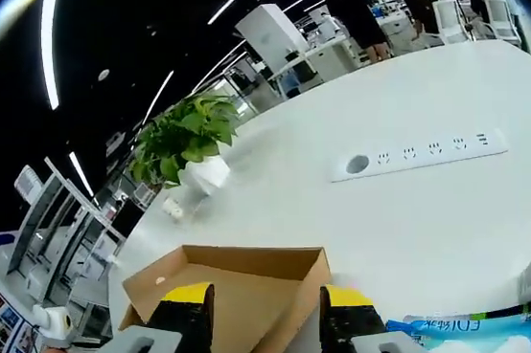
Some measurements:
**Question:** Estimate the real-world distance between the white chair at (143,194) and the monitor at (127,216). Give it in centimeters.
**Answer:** 241.0 cm

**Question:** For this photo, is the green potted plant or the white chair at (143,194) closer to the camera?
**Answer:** The green potted plant

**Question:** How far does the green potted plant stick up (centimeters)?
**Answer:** 26.3 cm

